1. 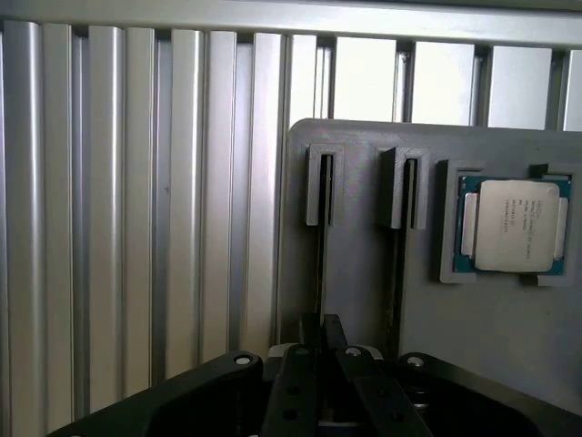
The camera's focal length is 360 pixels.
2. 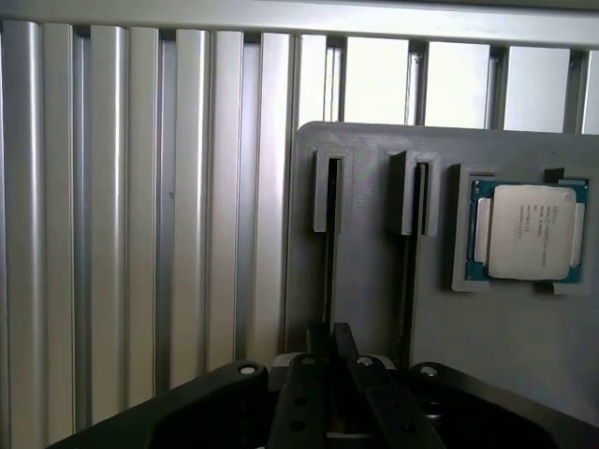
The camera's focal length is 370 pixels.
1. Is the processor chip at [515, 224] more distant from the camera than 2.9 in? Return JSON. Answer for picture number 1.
{"result": true}
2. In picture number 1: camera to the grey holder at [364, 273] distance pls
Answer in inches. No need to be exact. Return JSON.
{"result_in": 7}
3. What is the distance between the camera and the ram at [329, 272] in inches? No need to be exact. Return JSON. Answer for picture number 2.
{"result_in": 7}
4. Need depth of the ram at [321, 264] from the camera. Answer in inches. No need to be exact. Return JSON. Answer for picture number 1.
{"result_in": 7}
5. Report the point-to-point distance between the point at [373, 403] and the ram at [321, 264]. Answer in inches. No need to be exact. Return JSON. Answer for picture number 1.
{"result_in": 4}
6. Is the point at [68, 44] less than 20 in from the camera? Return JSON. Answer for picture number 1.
{"result": true}
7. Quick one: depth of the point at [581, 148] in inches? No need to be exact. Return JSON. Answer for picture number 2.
{"result_in": 7}
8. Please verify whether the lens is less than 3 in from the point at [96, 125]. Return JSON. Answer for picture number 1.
{"result": false}
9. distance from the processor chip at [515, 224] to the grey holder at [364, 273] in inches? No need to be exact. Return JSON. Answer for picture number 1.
{"result_in": 3}
